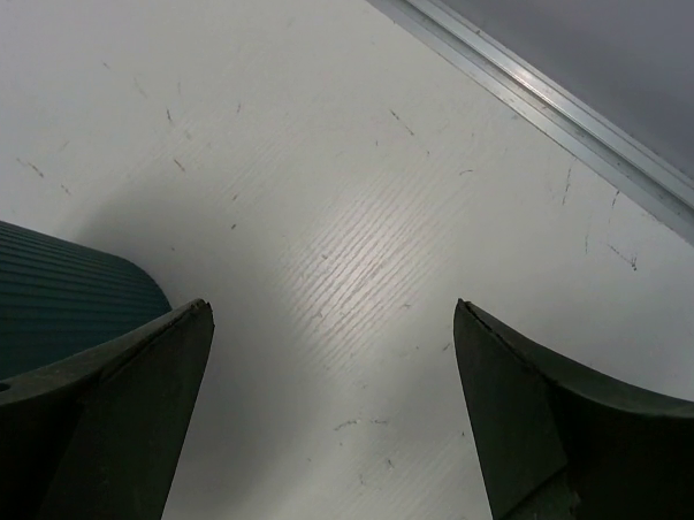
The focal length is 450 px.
Question: Estimate the camera's range to the spot at [52, 310]. I need it in inches.
Answer: 9.5 in

Question: Distance of the aluminium rail at [536, 96] from the lens (inches)?
Answer: 12.5 in

Question: Find the real distance, not the image one, between the spot at [222, 295] and the aluminium rail at [536, 96]. I need it in inches.
Answer: 10.5 in

Question: Which of the spot at [206, 20] and the spot at [372, 442] is at the front, depth-wise?
Answer: the spot at [372, 442]

Question: Report the point-to-point distance between the spot at [206, 20] and the spot at [372, 442]. I need it in inches.
Answer: 13.6 in

Question: Estimate how far from the lens the spot at [326, 348] is. I need it in inches.
Answer: 12.0 in

Question: Depth estimate for the spot at [20, 220], please. I need it in inches.
Answer: 14.7 in

Question: Camera-to-spot at [248, 182] range (inches)?
Answer: 13.2 in

